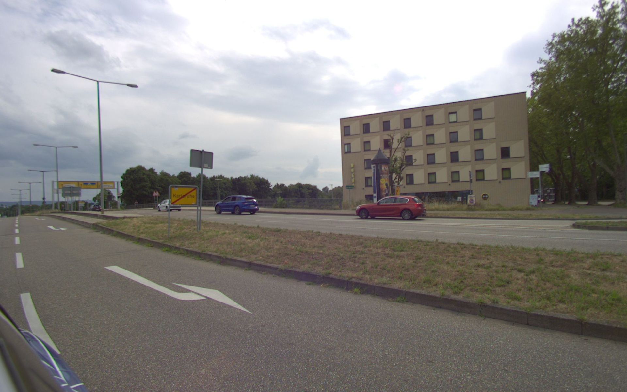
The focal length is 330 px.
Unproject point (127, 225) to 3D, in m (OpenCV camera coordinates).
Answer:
(-8.89, 1.45, 16.01)

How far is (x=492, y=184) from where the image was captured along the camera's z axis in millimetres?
44245

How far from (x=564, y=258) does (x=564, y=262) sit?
17cm

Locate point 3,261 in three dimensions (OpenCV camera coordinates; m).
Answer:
(-7.74, 1.63, 8.25)

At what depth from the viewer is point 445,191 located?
46602mm

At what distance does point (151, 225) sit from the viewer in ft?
49.4

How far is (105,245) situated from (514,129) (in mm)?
48058

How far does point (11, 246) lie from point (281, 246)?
10136 millimetres

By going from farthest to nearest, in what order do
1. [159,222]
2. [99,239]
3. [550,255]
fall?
[159,222]
[99,239]
[550,255]

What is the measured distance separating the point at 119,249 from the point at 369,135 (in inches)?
1775

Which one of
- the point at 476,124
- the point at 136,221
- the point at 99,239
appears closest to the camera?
the point at 99,239

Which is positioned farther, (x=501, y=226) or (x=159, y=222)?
(x=159, y=222)

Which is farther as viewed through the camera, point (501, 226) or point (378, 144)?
point (378, 144)

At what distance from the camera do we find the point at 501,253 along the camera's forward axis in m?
6.00

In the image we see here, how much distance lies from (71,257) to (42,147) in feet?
180

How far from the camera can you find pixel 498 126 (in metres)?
44.0

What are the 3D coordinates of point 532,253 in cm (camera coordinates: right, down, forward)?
(407, 104, 594)

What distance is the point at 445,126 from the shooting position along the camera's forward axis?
153ft

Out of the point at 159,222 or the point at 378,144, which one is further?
the point at 378,144

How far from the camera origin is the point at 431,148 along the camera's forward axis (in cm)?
4741

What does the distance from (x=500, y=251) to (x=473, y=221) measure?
40.3 feet

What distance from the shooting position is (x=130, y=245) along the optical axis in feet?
36.2

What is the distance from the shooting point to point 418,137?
4817 centimetres
